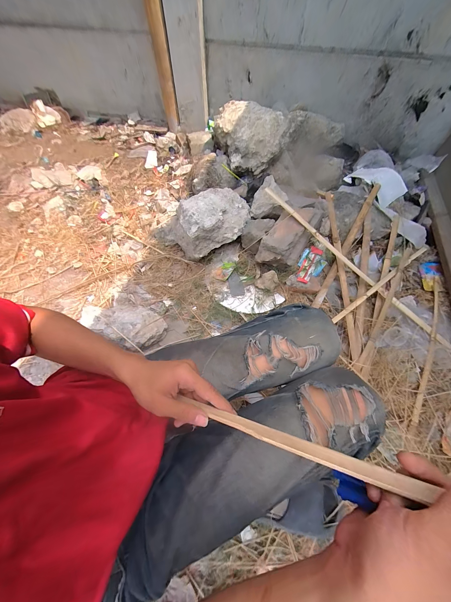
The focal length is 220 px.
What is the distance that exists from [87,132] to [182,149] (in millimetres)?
638

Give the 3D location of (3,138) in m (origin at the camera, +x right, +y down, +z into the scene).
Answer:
(-1.340, -0.981, 1.310)

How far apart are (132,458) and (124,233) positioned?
963 millimetres

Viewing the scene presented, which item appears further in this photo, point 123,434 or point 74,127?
point 74,127

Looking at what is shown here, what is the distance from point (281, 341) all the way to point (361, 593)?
253 mm

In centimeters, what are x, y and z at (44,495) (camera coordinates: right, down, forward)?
(-18.8, 20.2, 22.5)

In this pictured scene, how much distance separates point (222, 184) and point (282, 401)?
3.513 feet

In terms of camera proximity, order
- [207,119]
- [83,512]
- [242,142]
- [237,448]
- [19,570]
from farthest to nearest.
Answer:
[207,119], [242,142], [237,448], [83,512], [19,570]

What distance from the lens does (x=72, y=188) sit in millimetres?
1153

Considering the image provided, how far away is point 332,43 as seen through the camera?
0.99 m

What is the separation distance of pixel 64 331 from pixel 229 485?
0.34 meters

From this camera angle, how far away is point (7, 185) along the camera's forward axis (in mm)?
1132

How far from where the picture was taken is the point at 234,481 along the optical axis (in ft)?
0.99

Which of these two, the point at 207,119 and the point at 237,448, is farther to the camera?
the point at 207,119

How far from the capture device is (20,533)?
194 millimetres

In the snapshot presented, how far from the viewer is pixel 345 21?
924 millimetres

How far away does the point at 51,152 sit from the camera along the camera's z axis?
122.6 cm

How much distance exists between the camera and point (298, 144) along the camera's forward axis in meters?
1.24

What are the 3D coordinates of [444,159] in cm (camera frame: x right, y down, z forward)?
(108.8, -70.3, 107.8)

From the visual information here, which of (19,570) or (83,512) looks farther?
(83,512)

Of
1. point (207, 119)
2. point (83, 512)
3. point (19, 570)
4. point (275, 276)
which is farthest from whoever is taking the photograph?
point (207, 119)

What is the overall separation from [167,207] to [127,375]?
3.304ft

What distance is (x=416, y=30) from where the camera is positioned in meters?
0.87
